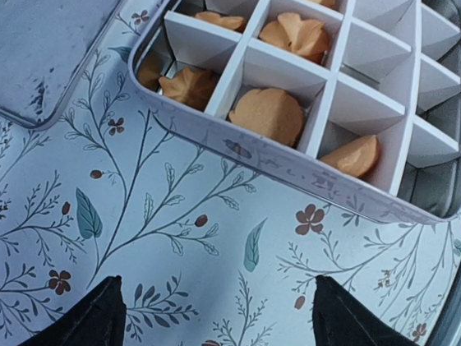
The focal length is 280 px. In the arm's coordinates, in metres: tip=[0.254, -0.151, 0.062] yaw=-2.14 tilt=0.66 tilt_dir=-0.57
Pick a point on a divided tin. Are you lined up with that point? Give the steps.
Divided tin: pixel (393, 77)
Spot straight below the gripper: (218, 264)
Error right in the image: about 0.107 m
Error up in the image: about 0.106 m
Image right, in the arm's axes = (cos(yaw), sin(yaw)) = (cos(-2.14), sin(-2.14)) = (-0.539, -0.842)
Image up, in the arm's axes = (-sin(yaw), cos(yaw)) = (0.842, -0.539)
Move = error right * image right + error up * image up = 0.107 * (-0.539, -0.842) + 0.106 * (0.842, -0.539) = (0.032, -0.147) m
Goal = tip + move = (0.254, -0.151) + (0.032, -0.147) = (0.286, -0.298) m
Length of the move = sqrt(0.032^2 + (-0.147)^2) = 0.150 m
Lined up (within 0.02 m)? 0.150 >= 0.02, so no
